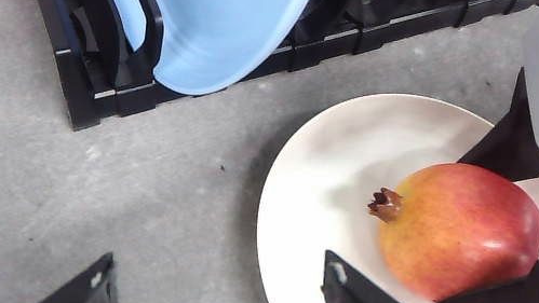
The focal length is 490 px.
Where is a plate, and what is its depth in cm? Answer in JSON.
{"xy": [369, 140], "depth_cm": 32.9}
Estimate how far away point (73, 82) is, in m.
0.265
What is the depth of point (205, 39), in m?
0.296
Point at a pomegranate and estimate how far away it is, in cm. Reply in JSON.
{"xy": [460, 229], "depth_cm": 23.3}
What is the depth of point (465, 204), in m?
0.238
